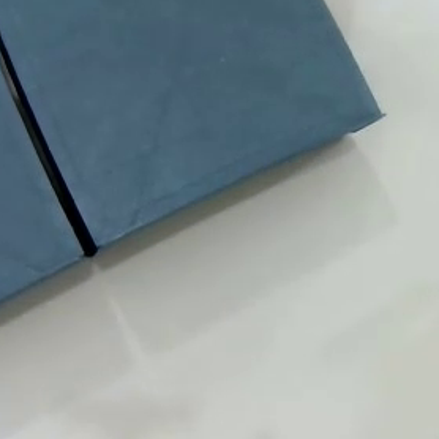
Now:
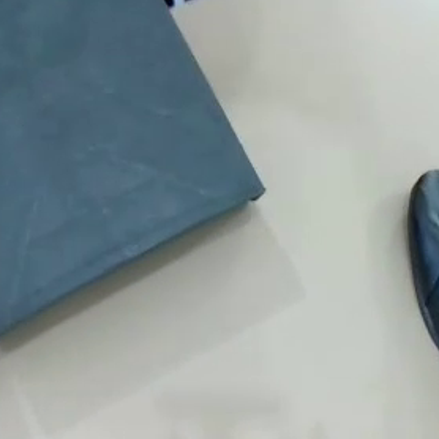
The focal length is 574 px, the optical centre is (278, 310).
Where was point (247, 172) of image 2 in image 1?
[366, 96]
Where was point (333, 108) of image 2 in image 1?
[412, 58]
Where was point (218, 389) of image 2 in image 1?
[325, 308]
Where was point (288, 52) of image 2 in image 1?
[367, 5]
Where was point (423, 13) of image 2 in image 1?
out of view
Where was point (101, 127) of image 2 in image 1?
[230, 41]
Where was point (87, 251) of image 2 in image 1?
[218, 158]
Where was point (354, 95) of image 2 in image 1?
[429, 49]
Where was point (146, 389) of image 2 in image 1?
[253, 307]
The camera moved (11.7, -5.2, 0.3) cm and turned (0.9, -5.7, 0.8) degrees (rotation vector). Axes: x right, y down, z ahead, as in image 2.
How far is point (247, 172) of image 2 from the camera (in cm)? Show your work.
Match in image 1: (366, 96)
Lens distortion: too large to triangulate
Estimated depth ≈ 36.8 cm
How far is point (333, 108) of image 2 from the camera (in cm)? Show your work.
Match in image 1: (412, 58)
Lens distortion: too large to triangulate
Estimated depth ≈ 45.6 cm
